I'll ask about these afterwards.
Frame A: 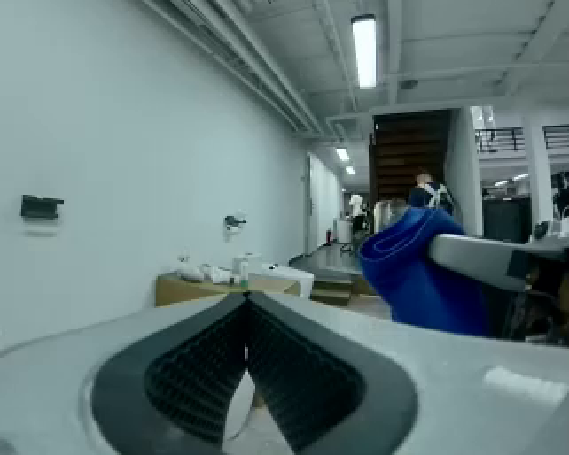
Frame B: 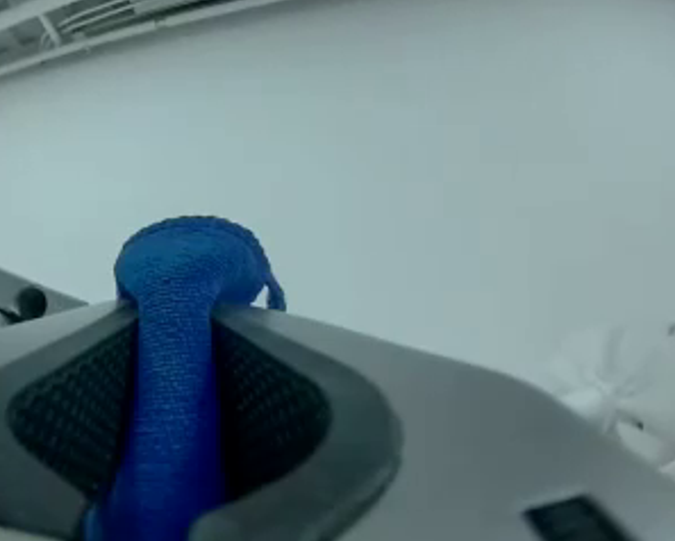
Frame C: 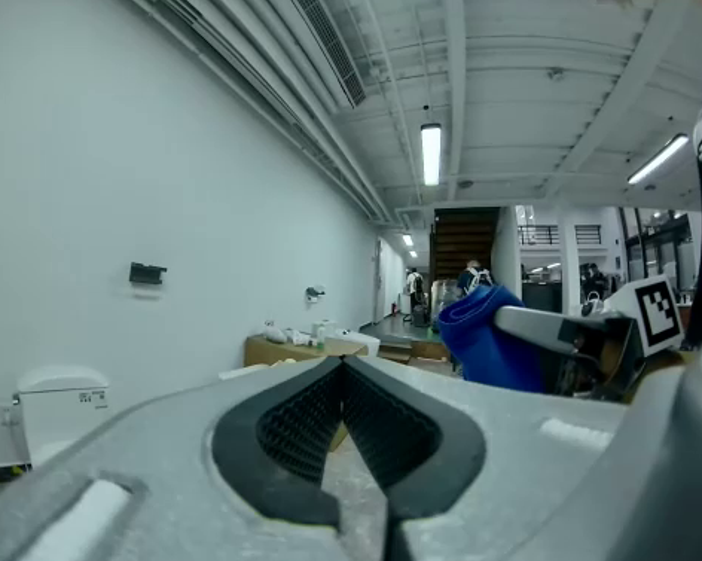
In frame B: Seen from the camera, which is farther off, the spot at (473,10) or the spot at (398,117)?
The spot at (473,10).
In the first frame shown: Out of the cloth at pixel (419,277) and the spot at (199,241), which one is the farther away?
The spot at (199,241).
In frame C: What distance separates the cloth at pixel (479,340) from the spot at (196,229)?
1.57 m.
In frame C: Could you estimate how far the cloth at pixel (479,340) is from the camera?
0.20 m.
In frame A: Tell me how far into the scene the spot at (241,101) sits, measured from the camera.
2.73 m.
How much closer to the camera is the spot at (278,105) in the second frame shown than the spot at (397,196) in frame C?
2.98 m.
